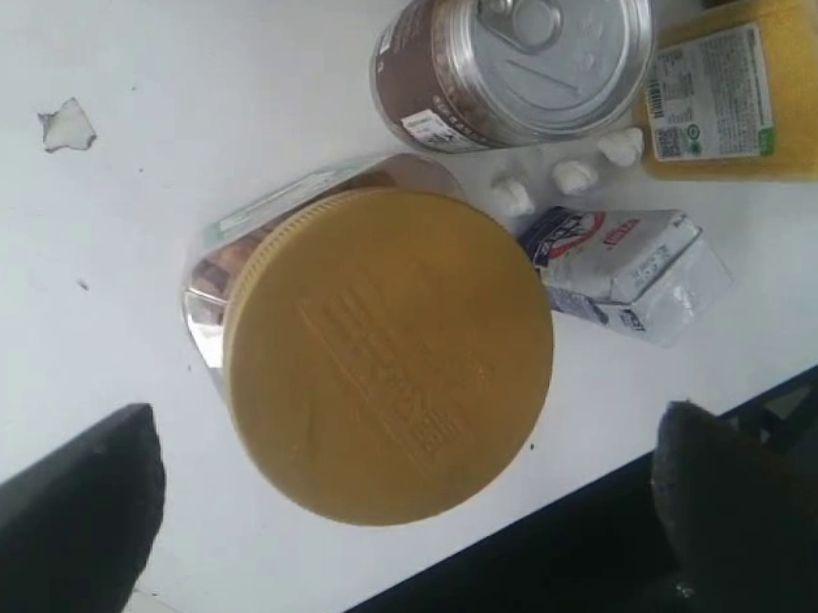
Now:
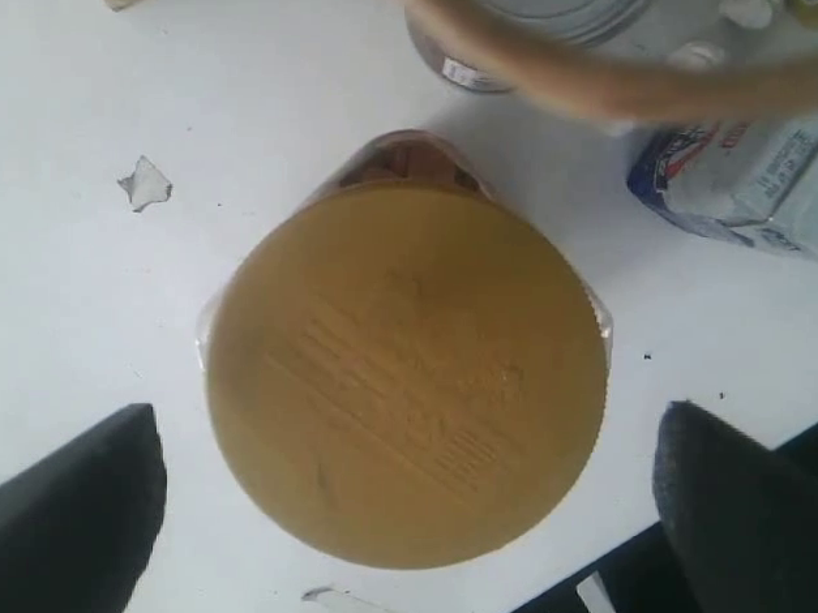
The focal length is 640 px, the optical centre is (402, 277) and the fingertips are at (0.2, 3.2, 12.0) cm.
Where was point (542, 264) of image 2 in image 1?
[527, 288]
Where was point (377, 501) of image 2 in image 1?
[352, 458]
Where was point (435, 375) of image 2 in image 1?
[430, 358]
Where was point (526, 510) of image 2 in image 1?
[464, 485]
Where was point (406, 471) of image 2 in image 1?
[384, 435]
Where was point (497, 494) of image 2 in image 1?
[448, 467]
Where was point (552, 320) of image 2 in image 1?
[524, 334]
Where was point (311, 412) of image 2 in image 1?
[322, 368]
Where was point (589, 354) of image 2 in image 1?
[541, 366]
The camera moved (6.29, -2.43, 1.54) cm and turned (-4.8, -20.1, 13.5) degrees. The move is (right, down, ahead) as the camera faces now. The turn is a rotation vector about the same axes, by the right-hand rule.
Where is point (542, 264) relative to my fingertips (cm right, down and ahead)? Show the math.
In image 1: (527, 288)
Lens distortion: small
With the camera's turn undone = (527, 288) rotated by (4.8, 20.1, -13.5) degrees = (780, 169)
Parallax in x = 780 - 542 = 238 px
Pixels from centre = 780 - 402 = 378 px
Depth = (focal length · move right - pixels from centre · move ahead) / parallax = (640 · 6.29 - 378 · 1.54) / 238 = (4025.6 - 582.12) / 238 = 3443.48 / 238 = 14.5 cm
Right of the camera = (x - centre x) · depth / focal length = (542 - 402) · 14.5 / 640 = 3.2 cm
Down from the camera = (y - centre y) · depth / focal length = (264 - 277) · 14.5 / 640 = -0.3 cm
From the fingertips = (right, down, depth) - fingertips = (3.2, -0.3, 14.5) - (0.2, 3.2, 12.0) = (3.0, -3.5, 2.5) cm
Would the fingertips close on that exact spot? no
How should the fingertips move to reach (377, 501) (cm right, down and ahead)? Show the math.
In image 1: (352, 458)
Lens distortion: small
With the camera's turn undone = (352, 458) rotated by (4.8, 20.1, -13.5) degrees = (617, 388)
Parallax in x = 617 - 377 = 240 px
Pixels from centre = 617 - 402 = 215 px
Depth = (focal length · move right - pixels from centre · move ahead) / parallax = (640 · 6.29 - 215 · 1.54) / 240 = (4025.6 - 331.1) / 240 = 3694.5 / 240 = 15.4 cm
Right of the camera = (x - centre x) · depth / focal length = (377 - 402) · 15.4 / 640 = -0.6 cm
Down from the camera = (y - centre y) · depth / focal length = (501 - 277) · 15.4 / 640 = 5.4 cm
From the fingertips = (right, down, depth) - fingertips = (-0.6, 5.4, 15.4) - (0.2, 3.2, 12.0) = (-0.8, 2.2, 3.4) cm
Would the fingertips close on that exact spot? no
